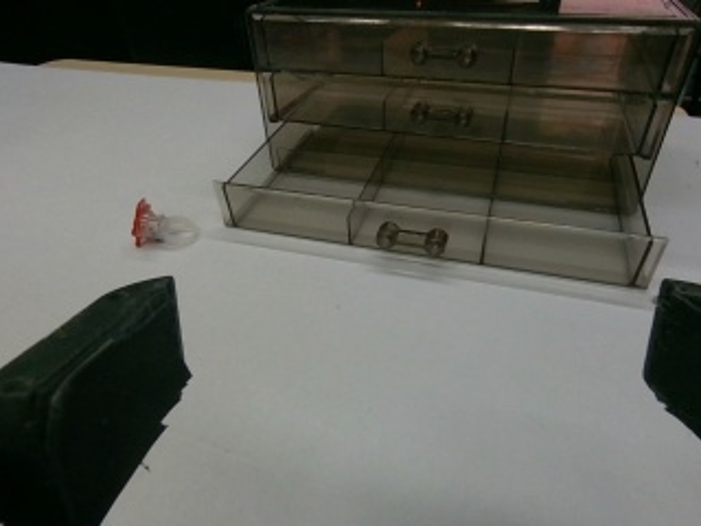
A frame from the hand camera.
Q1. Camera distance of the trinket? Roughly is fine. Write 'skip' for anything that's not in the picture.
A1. ~27cm.

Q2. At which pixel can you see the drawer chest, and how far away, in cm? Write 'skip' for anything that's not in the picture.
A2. (469, 99), 26cm

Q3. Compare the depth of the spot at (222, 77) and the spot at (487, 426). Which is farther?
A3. The spot at (222, 77).

